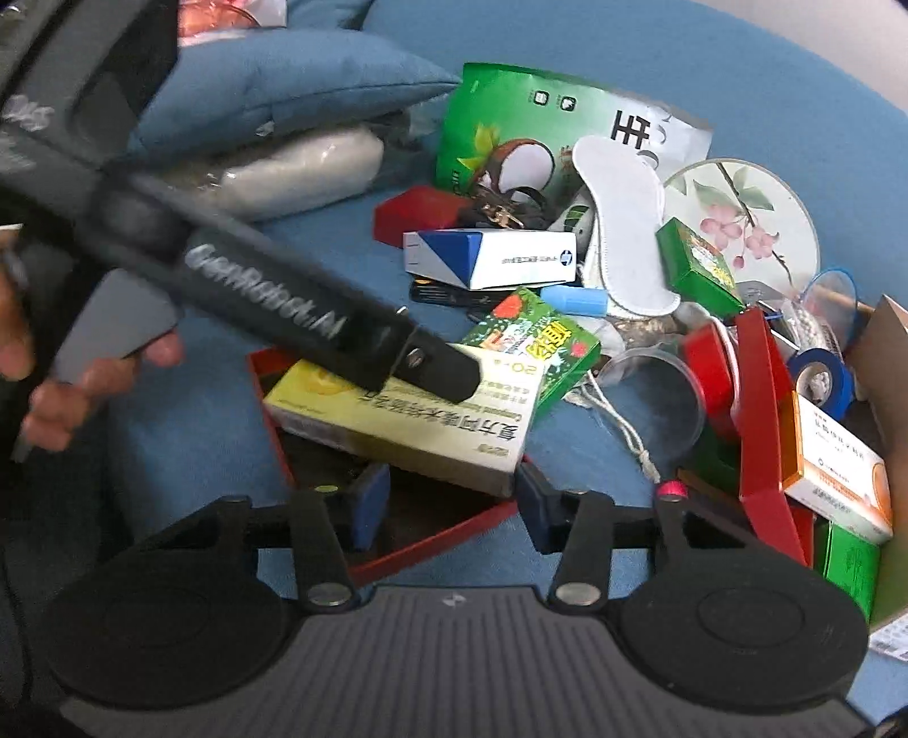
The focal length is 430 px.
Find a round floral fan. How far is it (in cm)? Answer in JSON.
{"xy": [736, 203], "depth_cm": 33.1}
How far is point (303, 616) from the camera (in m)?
0.051
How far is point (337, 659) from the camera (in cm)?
4.2
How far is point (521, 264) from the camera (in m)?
0.239
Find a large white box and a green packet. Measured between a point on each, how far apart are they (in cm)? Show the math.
Large white box: at (461, 257), depth ~ 23.3 cm
Green packet: at (525, 326), depth ~ 23.0 cm
Gap in the image plane ~ 5.3 cm
Depth gap = 23.3 - 23.0 = 0.3 cm
Total distance = sqrt(gap in the image plane**2 + depth gap**2) = sqrt(5.3**2 + 0.3**2) = 5.3 cm
